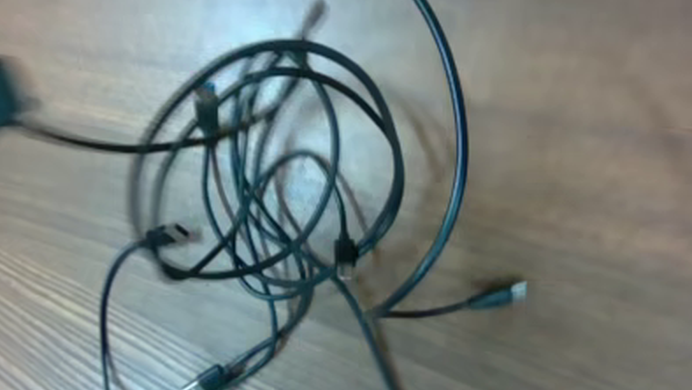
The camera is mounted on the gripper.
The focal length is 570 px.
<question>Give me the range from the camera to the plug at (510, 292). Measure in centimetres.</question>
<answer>Roughly 28.4 centimetres.</answer>
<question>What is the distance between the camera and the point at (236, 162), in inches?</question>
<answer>The point at (236, 162) sits about 14.1 inches away.</answer>
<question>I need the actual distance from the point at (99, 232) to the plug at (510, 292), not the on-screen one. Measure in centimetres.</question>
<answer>Looks like 28.8 centimetres.</answer>
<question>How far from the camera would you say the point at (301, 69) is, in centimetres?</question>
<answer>Its depth is about 34.5 centimetres.</answer>
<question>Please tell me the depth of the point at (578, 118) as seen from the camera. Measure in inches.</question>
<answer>I'd say 11.0 inches.</answer>
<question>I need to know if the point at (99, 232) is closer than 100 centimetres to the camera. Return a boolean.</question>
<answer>True</answer>
